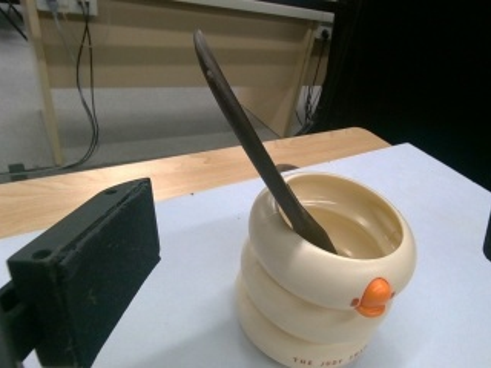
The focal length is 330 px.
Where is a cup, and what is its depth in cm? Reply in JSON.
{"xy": [315, 295], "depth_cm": 16.9}
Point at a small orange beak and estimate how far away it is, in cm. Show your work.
Pixel: (376, 295)
Edges: (360, 314), (388, 286)
Span in pixels = sqrt((388 - 360)^2 + (314 - 286)^2) = 40 px
True span: about 2.0 cm
Distance = focal length * true span / span in pixels = 330 * 2.0 / 40 = 16.5 cm
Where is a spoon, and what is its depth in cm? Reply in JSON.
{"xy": [306, 227], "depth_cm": 16.9}
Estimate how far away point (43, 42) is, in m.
1.130
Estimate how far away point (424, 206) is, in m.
0.413
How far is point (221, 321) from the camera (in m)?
0.231
